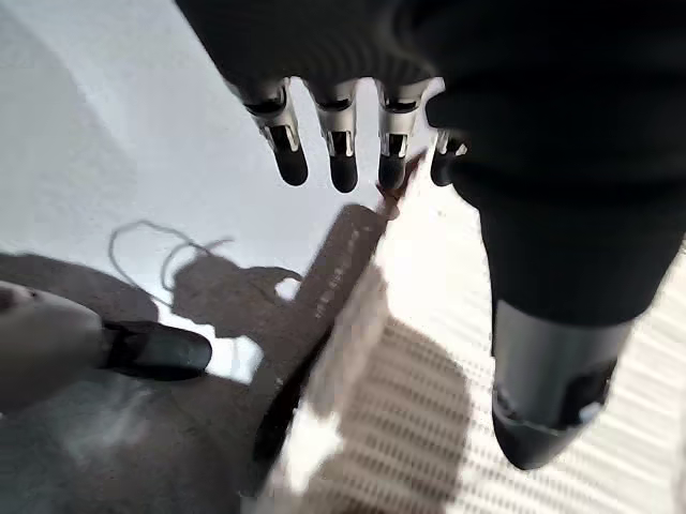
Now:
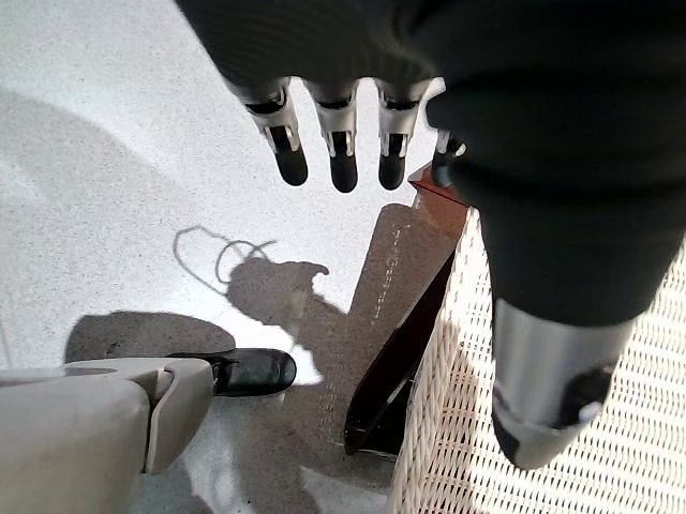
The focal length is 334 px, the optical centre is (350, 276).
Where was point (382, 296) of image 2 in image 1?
[327, 295]
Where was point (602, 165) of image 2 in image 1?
on the gripper
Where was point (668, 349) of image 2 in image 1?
hidden
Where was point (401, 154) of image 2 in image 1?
on the gripper
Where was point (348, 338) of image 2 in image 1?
[281, 334]
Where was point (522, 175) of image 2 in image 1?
on the gripper
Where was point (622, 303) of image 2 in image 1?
on the gripper
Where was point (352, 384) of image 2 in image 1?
[275, 385]
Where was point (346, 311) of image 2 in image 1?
[285, 303]
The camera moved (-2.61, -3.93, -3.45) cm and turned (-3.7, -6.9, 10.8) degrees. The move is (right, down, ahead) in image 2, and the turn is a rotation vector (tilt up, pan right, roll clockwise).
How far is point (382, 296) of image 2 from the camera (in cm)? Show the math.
In image 1: (327, 295)
Lens distortion: small
Corrected for the turn = (327, 295) rotated by (3.7, 6.9, -10.8) degrees = (369, 274)
Disparity in y = 274 - 296 = -22 px
Pixels from centre = 274 - 276 = -2 px
Depth = (focal length · move down - pixels from centre · move ahead) / disparity = (334 · (-3.93) - (-2) · (-3.45)) / (-22) = (-1312.62 - 6.9) / (-22) = -1319.52 / (-22) = 60.0 cm
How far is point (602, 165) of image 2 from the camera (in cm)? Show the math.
In image 1: it moves with the camera, so can't triangulate
Depth ≈ 4.8 cm
